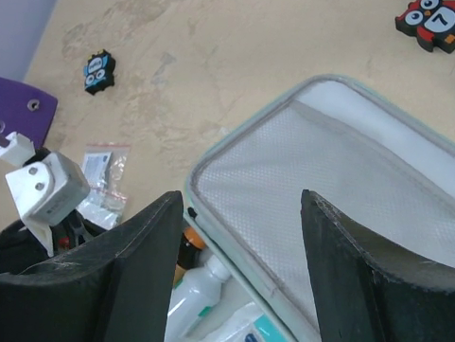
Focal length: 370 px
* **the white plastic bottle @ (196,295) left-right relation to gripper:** left
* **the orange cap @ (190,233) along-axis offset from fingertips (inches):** 4.5
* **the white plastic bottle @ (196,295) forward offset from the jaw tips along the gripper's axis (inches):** 2.0
